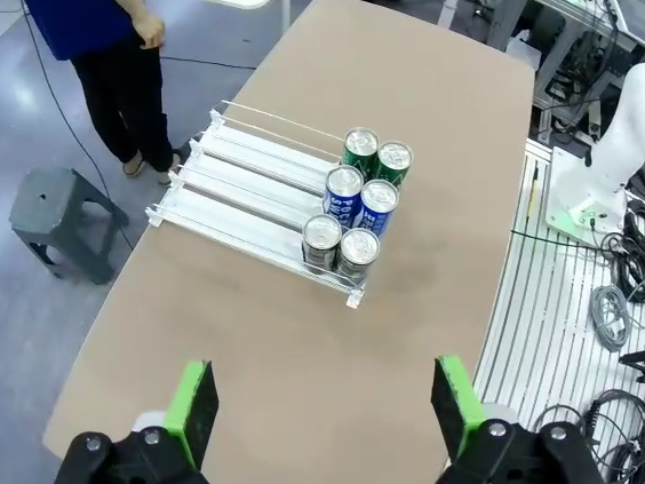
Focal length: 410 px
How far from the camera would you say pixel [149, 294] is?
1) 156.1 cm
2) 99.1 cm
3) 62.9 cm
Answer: 3)
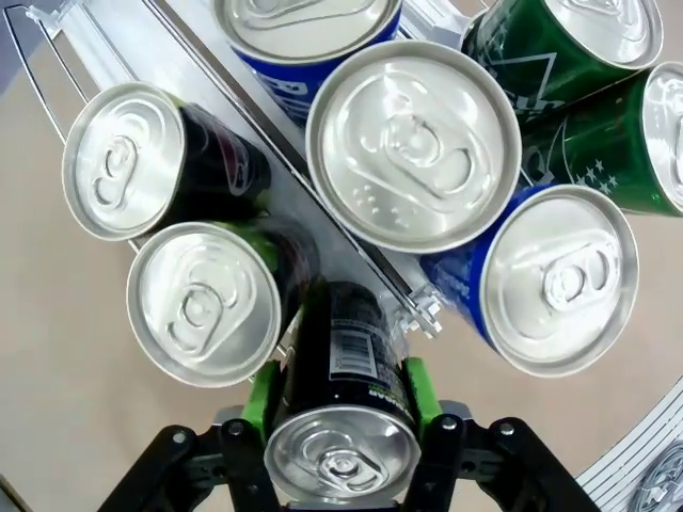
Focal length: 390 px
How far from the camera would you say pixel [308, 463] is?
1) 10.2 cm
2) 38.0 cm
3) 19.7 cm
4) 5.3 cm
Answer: 1)
